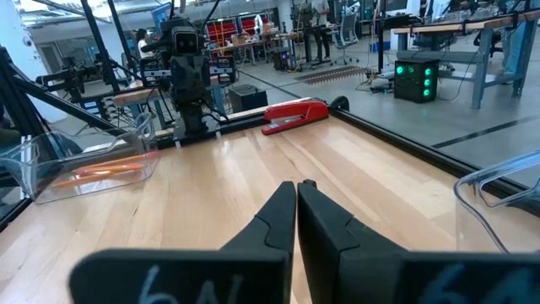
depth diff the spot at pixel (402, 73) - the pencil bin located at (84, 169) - 9.9 ft
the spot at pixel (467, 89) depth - 11.8 ft
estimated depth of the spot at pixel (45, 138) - 2.1 ft
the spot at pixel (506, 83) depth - 11.3 ft
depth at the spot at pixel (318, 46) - 18.7 ft
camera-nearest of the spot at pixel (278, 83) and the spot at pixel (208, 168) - the spot at pixel (208, 168)
